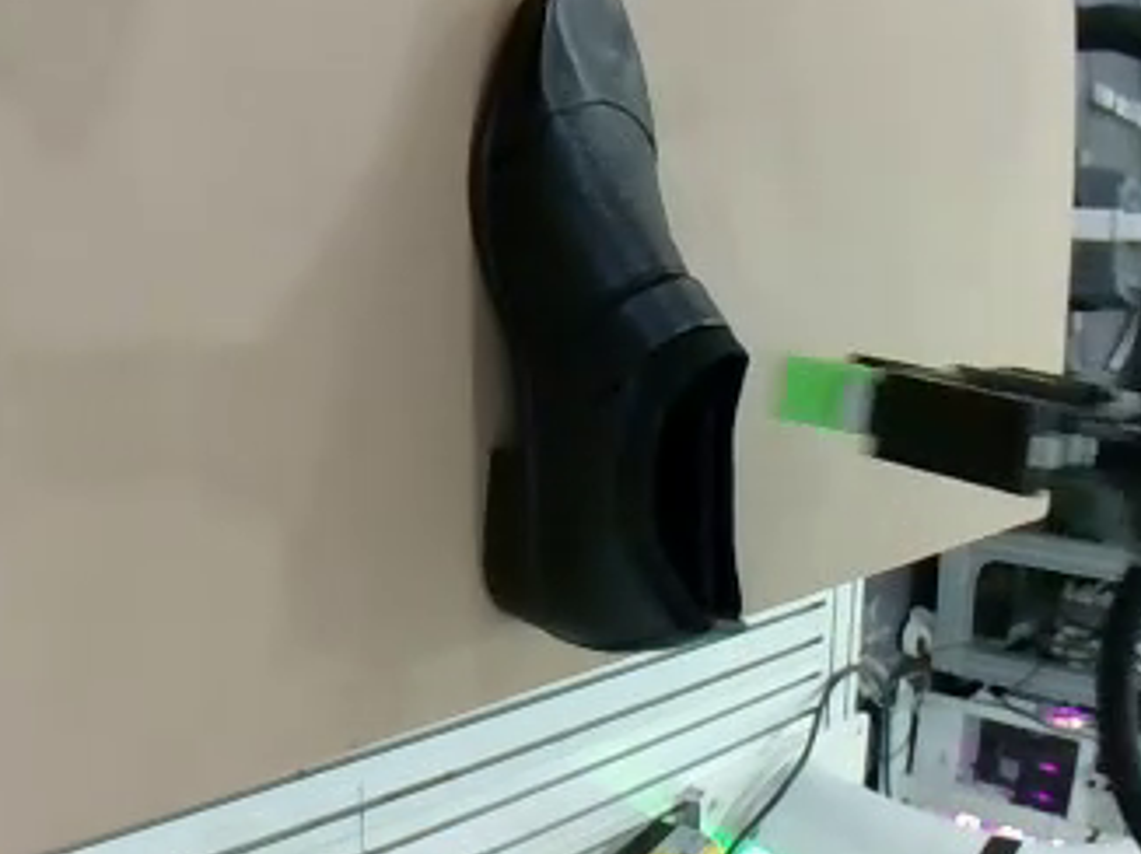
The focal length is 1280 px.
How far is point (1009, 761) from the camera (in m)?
2.865
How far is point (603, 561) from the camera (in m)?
0.471
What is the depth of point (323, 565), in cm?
46.2
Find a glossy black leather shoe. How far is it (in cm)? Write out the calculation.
Pixel: (610, 540)
Endpoints: (496, 308), (709, 300)
Size in the image = √((709 − 496)² + (308 − 300)²) = 213 px
Physical size ≈ 8.1 cm
Depth = focal length × physical size ÷ size in the image = 1280 × 8.1 ÷ 213 = 48.7 cm
